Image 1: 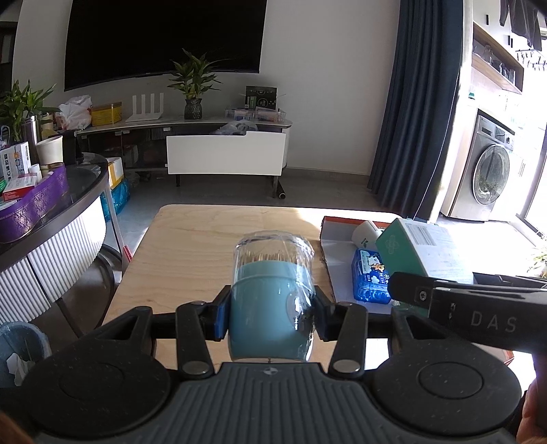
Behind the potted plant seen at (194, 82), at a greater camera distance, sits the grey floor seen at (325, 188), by 20.1 inches.
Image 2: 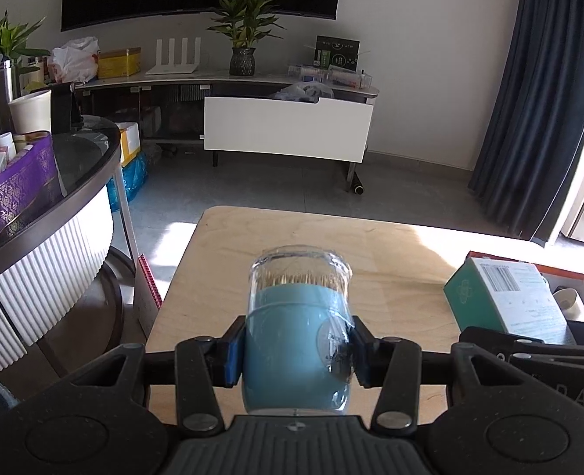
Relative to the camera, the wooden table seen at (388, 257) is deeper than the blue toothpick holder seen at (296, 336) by 11.0 inches.
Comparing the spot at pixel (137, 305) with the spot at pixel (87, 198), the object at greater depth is the spot at pixel (137, 305).
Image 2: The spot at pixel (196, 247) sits 14.6 inches from the camera.
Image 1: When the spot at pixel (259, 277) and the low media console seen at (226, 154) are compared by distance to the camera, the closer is the spot at pixel (259, 277).
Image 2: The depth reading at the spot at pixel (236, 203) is 47.4 inches.
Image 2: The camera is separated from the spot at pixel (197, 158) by 58.5 inches.
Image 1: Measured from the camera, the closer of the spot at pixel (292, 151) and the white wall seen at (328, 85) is the white wall seen at (328, 85).
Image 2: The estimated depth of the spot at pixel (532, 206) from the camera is 42.7 inches.
